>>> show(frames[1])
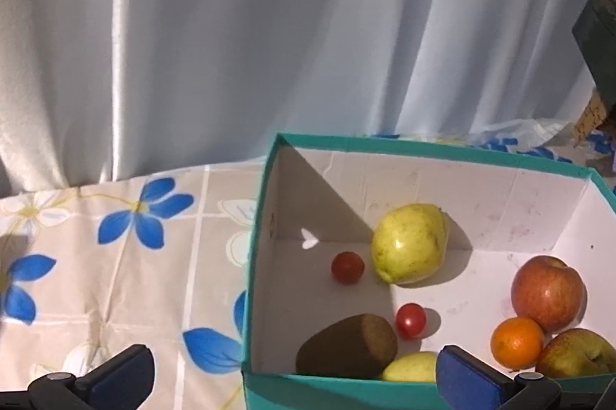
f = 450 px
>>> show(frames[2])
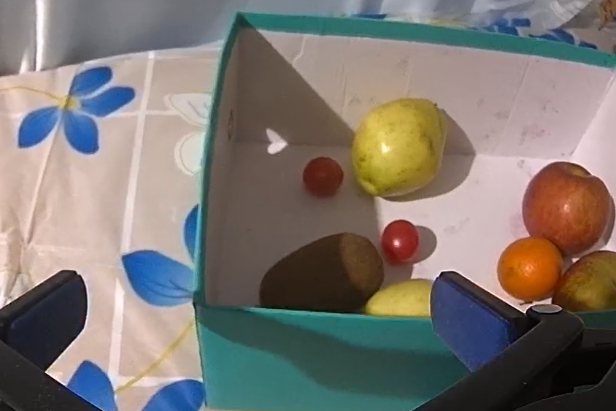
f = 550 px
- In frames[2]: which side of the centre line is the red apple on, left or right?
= right
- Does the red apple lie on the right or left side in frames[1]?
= right
